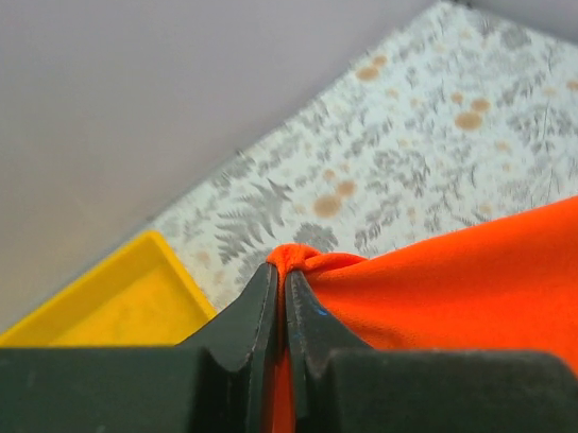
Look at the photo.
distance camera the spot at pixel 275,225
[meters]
I'd estimate 0.607 meters.

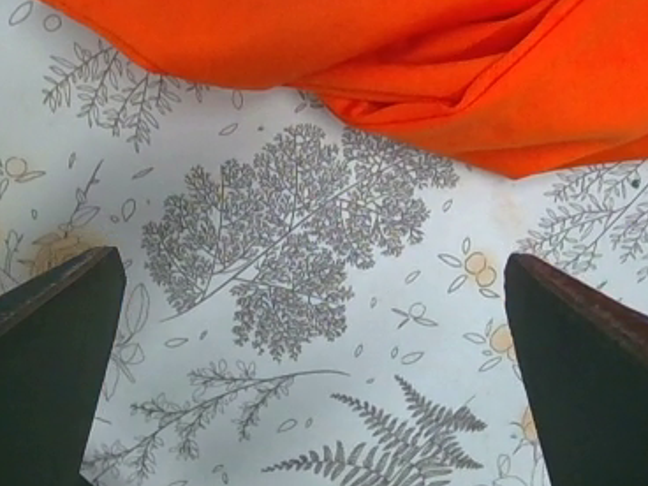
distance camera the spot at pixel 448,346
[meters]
I'd estimate 0.301 meters.

